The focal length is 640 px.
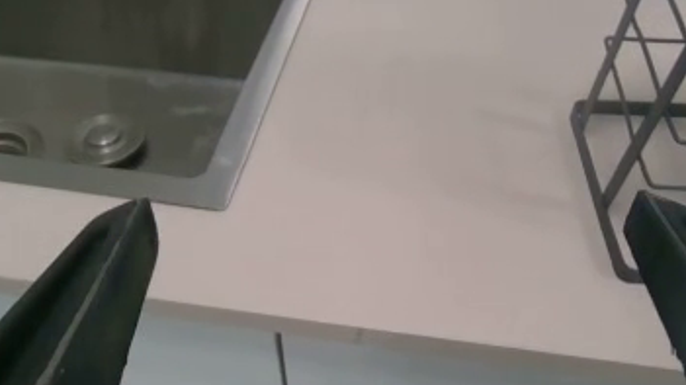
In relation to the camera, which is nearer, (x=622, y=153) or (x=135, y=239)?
(x=135, y=239)

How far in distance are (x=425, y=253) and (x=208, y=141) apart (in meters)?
0.331

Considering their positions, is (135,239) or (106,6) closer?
(135,239)

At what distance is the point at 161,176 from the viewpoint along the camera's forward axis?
40.9 centimetres

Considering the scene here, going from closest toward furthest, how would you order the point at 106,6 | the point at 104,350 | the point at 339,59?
the point at 104,350 → the point at 339,59 → the point at 106,6

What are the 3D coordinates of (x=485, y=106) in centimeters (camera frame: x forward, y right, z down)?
(47.5, 10.4, -6.2)

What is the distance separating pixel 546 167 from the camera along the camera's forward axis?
434mm

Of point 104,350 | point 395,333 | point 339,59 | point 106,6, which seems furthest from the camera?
point 106,6

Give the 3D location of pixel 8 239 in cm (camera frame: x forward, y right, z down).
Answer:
(37.1, -19.5, 2.7)

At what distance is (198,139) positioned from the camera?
644mm

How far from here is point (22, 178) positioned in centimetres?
40.6

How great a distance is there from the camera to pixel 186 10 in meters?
0.676

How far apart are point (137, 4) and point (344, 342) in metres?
0.482

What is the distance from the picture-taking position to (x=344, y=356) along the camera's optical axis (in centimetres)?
36.5

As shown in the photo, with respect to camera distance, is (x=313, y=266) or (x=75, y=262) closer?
(x=75, y=262)

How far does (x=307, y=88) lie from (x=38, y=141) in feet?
1.078

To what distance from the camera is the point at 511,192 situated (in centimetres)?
41.5

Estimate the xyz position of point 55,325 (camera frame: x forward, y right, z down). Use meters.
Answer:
(0.092, -0.042, 0.019)

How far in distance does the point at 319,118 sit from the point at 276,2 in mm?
244

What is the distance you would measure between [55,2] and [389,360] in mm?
553

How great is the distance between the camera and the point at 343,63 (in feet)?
1.650

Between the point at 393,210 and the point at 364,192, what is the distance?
0.023 meters

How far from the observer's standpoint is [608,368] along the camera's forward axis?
335 millimetres
